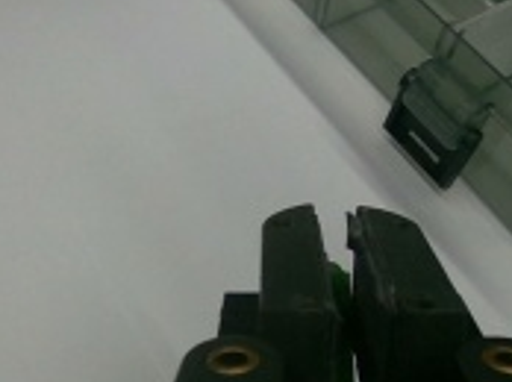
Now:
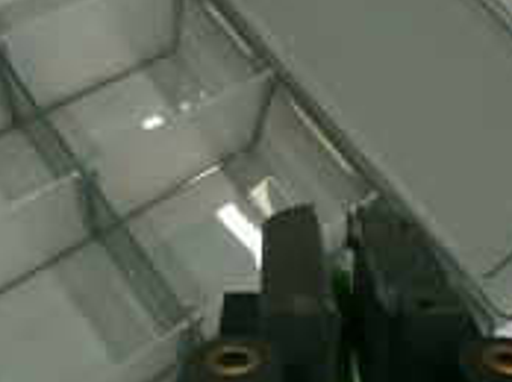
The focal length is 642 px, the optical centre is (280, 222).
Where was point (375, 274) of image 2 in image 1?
on the gripper
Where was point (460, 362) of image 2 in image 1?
on the gripper
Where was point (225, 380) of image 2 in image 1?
on the gripper
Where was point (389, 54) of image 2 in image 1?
out of view
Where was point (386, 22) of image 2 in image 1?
out of view
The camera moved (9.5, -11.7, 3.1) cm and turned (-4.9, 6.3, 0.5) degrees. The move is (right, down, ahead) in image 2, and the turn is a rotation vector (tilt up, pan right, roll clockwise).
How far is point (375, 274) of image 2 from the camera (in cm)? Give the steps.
Same point in image 1: it moves with the camera, so can't triangulate
Depth by eye ≈ 8.6 cm
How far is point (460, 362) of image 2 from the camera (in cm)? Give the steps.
Same point in image 1: it moves with the camera, so can't triangulate
Depth by eye ≈ 7.0 cm
